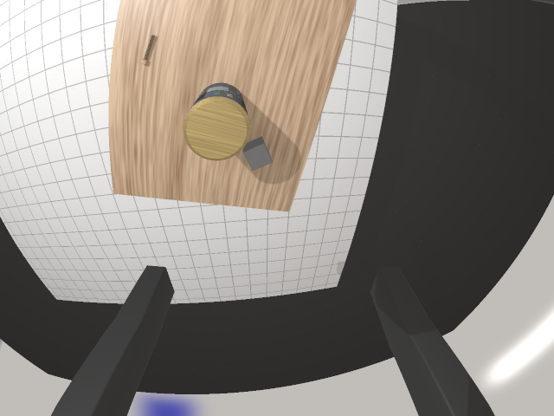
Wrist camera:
> How much distance separates the camera from the block located at column 257, row 153, in m?
~0.340 meters
> Judging by depth only, is the can located at column 217, row 123 nearer to the viewer than point column 436, row 142? (Y/N)
Y
> I'm wondering how far the block located at column 257, row 153 is from the bolt located at column 148, row 49. In m, please.
~0.213 meters
